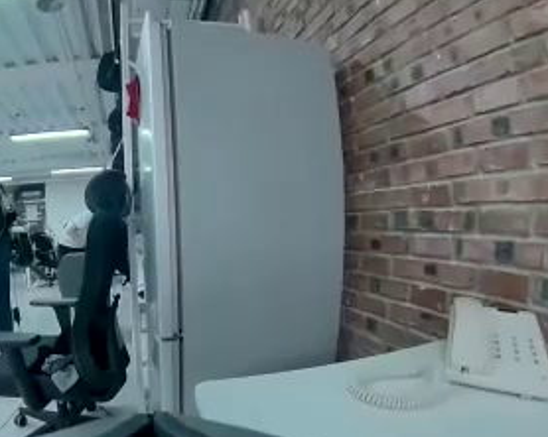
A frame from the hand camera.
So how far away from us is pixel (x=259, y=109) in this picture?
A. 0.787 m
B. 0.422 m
A
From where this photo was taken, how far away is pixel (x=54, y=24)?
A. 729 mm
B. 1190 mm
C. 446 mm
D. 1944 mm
D
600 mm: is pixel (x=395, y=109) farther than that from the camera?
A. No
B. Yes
B
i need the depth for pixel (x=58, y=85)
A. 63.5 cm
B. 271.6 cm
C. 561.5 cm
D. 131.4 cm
B
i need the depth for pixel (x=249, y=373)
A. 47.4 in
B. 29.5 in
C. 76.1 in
B
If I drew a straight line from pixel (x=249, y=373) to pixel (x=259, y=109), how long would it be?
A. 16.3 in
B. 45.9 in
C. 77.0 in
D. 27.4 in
D
